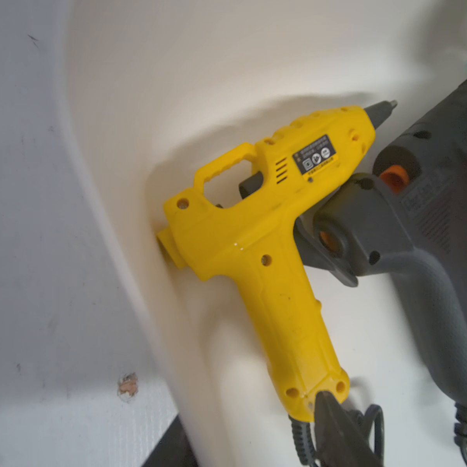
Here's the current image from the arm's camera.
From the tips of the fingers, how far is it to the yellow gun? A rough figure will do. Reply in plain English.
Answer:
Measured from the fingertips, the yellow gun is 5 centimeters away.
